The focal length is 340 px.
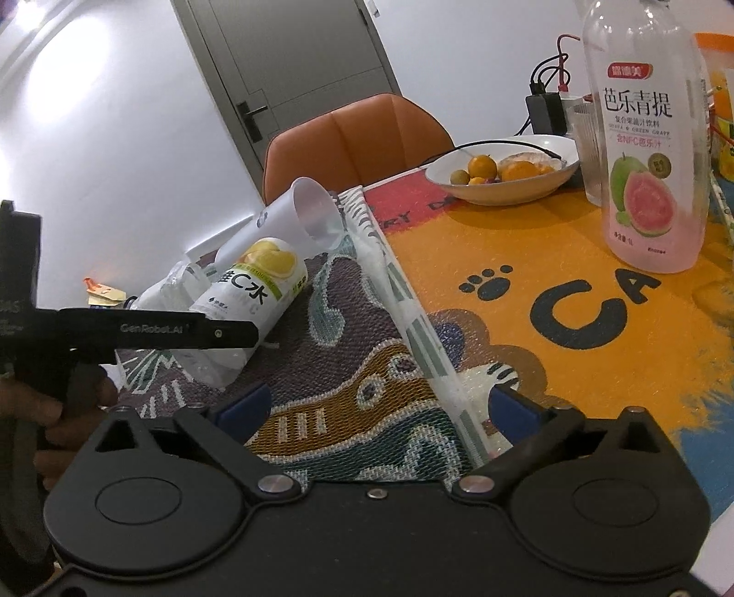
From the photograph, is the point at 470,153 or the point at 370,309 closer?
the point at 370,309

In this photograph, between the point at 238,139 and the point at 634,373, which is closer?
the point at 634,373

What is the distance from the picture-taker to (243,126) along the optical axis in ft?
4.692

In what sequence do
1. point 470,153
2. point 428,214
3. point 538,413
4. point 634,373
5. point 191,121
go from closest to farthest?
point 538,413 < point 634,373 < point 428,214 < point 470,153 < point 191,121

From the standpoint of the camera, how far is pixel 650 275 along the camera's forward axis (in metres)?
0.184

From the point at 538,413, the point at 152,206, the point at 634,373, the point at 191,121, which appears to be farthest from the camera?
the point at 152,206

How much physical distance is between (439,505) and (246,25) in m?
1.890

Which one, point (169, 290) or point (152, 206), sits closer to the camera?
point (169, 290)

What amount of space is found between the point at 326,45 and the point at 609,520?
6.022 feet

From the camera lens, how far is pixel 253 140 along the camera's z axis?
1478 millimetres

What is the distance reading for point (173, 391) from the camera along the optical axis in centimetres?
26.3

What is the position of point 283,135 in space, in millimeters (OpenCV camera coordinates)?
(-226, -411, 744)

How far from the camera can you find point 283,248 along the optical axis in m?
0.284

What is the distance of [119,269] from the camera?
62.77 inches

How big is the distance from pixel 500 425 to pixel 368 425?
74 millimetres

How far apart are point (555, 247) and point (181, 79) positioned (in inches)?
71.33

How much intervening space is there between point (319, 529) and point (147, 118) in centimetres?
194.0

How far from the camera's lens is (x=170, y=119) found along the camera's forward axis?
1304mm

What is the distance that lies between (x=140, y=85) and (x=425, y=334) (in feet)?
6.286

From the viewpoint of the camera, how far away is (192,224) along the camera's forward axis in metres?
1.602

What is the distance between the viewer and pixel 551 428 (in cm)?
7.5

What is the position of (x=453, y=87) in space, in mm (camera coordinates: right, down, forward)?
(270, -754, 1005)

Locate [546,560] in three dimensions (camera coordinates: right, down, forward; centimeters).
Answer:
(2.5, 3.7, 3.5)
